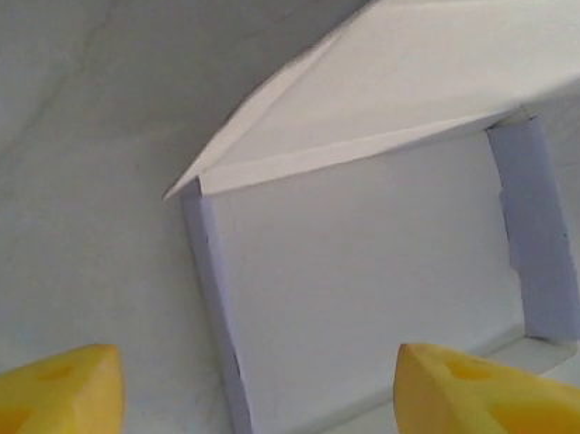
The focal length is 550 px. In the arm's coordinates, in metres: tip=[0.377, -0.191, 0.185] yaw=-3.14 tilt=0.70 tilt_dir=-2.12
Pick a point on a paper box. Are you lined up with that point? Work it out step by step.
Paper box: pixel (372, 209)
Where the gripper would land if it went straight down: (106, 289)
Offset right in the picture ≈ 0.139 m
Offset up in the picture ≈ 0.037 m
Picture right, in the arm's axes = (cos(yaw), sin(yaw)) = (cos(-3.14), sin(-3.14)) = (-1.000, -0.002)
Picture up, in the arm's axes = (-sin(yaw), cos(yaw)) = (0.002, -1.000)
Move = offset right × picture right + offset up × picture up = 0.139 × (-1.000, -0.002) + 0.037 × (0.002, -1.000) = (-0.139, -0.037) m
Goal = tip + move = (0.377, -0.191) + (-0.139, -0.037) = (0.238, -0.228) m
Distance to move = √((-0.139)² + (-0.037)²) = 0.144 m
Lined up (within 0.02 m)? 0.144 ≥ 0.02, so no
